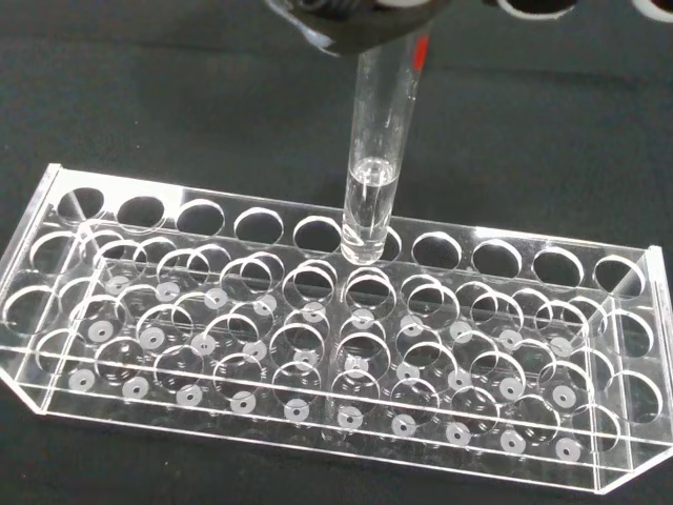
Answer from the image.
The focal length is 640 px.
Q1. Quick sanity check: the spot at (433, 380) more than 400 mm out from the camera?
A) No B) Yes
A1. A

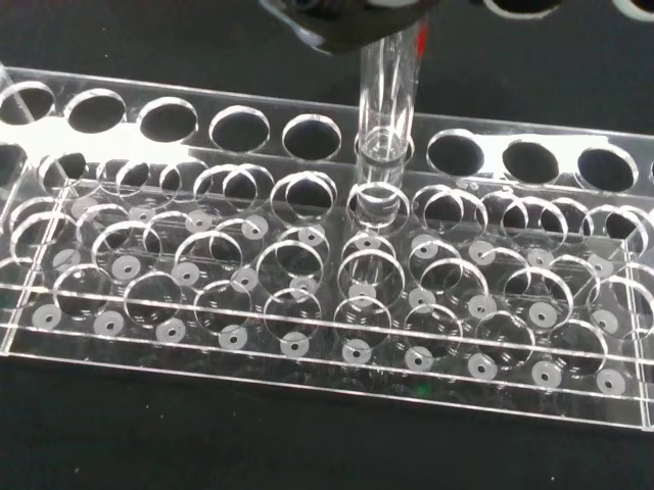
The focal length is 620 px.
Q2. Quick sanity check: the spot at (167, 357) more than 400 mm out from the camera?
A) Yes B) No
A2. B

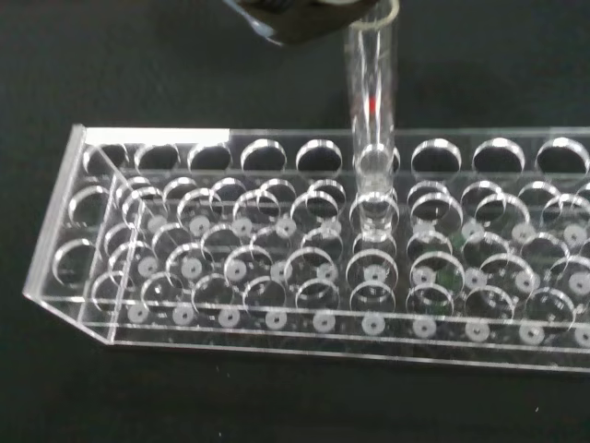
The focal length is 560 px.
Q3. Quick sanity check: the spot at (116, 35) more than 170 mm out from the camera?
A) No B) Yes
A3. B

